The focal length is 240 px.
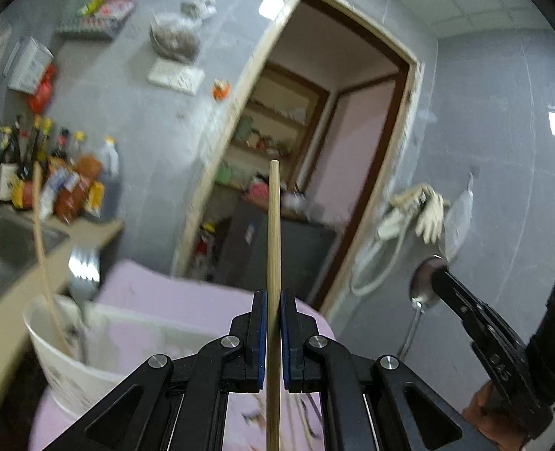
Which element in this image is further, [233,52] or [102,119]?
[233,52]

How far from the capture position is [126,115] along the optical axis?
22.35 inches

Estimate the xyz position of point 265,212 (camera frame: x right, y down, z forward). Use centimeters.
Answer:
(-6.5, -6.6, 123.6)

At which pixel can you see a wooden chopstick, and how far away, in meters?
(273,252), 0.139 meters

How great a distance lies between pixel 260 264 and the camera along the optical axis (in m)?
1.263

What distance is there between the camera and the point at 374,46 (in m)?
0.891

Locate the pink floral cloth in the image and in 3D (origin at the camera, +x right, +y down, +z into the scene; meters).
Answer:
[193, 298], at (-0.166, 0.144, 0.430)

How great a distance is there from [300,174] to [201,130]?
4.896 feet

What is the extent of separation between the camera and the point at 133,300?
0.336 meters

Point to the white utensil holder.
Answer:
(78, 366)

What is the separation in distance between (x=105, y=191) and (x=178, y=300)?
1.341 ft

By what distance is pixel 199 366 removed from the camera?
0.063 m

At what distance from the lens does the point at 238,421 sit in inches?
8.20

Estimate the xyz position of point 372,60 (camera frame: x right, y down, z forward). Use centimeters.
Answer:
(78.3, -135.9, 144.6)

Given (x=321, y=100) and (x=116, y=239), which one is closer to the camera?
(x=116, y=239)

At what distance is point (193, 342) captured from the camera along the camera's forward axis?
193 millimetres

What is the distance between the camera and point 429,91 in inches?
35.40

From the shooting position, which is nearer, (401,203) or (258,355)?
(258,355)

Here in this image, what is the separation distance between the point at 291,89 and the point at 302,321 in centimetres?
235.4

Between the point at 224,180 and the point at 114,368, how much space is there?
177.6 cm
